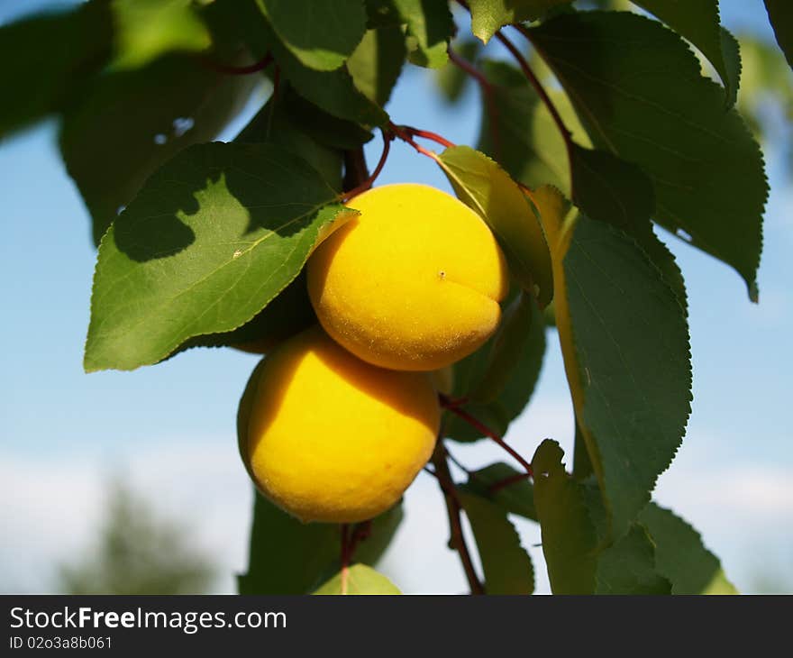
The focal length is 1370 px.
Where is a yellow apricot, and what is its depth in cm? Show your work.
Position in the image: (408, 279)
Opposite edges: (309, 281), (507, 278)
Span in pixels = sqrt((507 - 309)^2 + (281 - 278)^2) = 198 px
Physical span: about 4.6 cm
Distance from the camera = focal length * physical span / span in pixels = 1370 * 4.6 / 198 = 31.8 cm
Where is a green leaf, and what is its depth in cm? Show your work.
Position in the image: (618, 352)
Opposite edges: (553, 190), (648, 501)
Span in pixels = sqrt((648 - 553)^2 + (501 - 190)^2) = 325 px
Physical span: about 6.9 cm
Distance from the camera = focal length * physical span / span in pixels = 1370 * 6.9 / 325 = 29.1 cm
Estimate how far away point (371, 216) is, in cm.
32.0
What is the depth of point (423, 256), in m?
0.314
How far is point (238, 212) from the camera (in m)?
0.311
